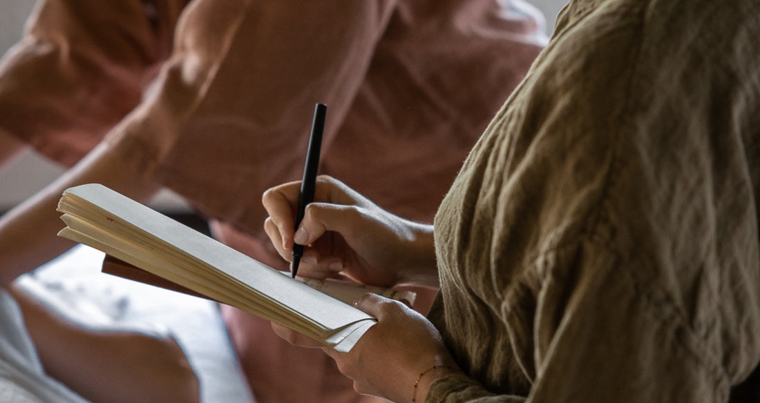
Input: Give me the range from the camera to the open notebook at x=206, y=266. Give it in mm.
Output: Around 695 millimeters.
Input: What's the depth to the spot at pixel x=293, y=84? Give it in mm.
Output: Around 1050 millimeters.
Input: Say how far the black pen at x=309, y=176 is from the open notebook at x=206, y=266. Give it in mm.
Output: Around 187 millimeters.
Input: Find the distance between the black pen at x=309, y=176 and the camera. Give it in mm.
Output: Around 863 millimeters.
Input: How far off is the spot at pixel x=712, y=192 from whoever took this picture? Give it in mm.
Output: Around 585 millimeters.
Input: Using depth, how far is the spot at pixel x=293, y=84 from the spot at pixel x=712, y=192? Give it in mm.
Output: Around 546 millimeters.
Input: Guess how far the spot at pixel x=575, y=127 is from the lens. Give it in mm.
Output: Around 595 millimeters.
